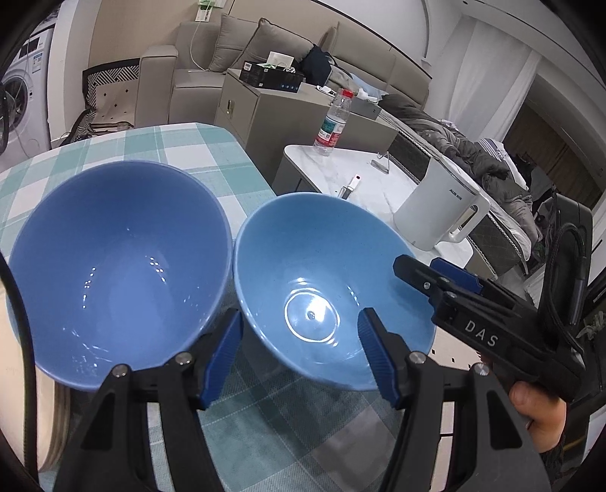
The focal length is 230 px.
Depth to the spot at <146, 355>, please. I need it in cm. 13
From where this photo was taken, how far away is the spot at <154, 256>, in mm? 174
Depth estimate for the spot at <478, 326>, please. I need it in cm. 9
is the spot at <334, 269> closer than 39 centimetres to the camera Yep.
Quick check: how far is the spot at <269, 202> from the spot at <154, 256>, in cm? 11
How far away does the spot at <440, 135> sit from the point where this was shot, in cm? 125
